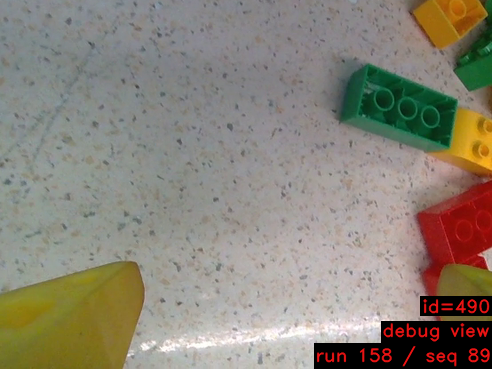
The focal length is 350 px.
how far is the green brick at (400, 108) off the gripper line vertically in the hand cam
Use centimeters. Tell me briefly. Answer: Just 0.4 centimetres up.
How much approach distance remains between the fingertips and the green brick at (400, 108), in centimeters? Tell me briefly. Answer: 13.0 centimetres ahead.
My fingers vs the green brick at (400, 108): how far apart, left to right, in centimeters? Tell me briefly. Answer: I'd say 6.6 centimetres right.
